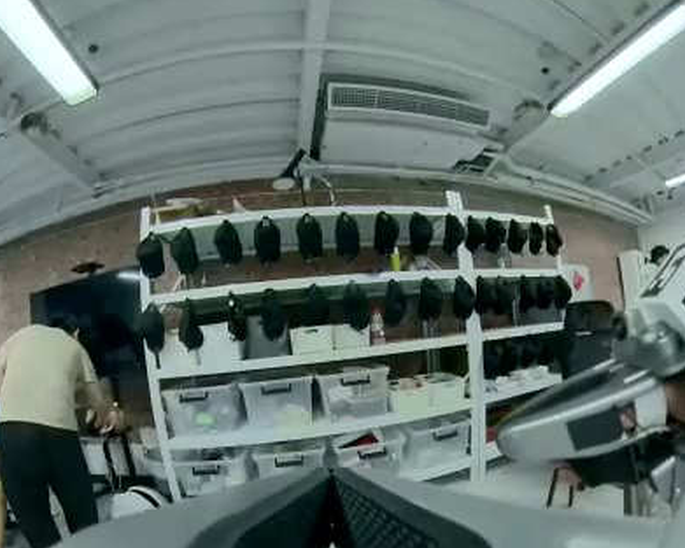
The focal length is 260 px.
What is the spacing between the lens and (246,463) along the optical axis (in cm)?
119.5

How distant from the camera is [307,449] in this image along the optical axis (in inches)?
49.61

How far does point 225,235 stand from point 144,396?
149.8 centimetres

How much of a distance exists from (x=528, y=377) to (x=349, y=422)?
1383mm

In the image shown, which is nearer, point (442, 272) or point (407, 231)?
point (442, 272)

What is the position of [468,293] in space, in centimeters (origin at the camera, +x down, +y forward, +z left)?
(9.4, 150.7, -74.5)

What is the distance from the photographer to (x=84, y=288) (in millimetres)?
1347

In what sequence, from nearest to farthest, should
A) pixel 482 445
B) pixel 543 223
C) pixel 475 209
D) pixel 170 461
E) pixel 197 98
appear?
pixel 170 461 → pixel 482 445 → pixel 197 98 → pixel 543 223 → pixel 475 209

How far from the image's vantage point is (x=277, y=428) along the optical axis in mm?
1280

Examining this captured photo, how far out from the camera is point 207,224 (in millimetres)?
1393

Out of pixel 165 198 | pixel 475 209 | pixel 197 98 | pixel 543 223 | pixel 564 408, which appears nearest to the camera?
pixel 564 408

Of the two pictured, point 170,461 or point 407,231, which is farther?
point 407,231

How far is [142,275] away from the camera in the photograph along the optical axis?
126.9 cm

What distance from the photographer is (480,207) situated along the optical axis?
8.232 feet

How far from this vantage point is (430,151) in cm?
210.9

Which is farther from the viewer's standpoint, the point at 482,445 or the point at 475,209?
the point at 475,209

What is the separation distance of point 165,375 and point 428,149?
2.41m

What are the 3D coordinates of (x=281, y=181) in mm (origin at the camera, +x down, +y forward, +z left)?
(-612, 1704, 386)

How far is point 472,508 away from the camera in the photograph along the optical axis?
5.7 cm

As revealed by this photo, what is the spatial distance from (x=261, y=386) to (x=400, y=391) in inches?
31.26

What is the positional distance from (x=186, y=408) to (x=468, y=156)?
2793mm

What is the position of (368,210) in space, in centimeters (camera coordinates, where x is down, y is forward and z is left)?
(-36.9, 156.9, -15.3)

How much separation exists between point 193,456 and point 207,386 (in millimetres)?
435
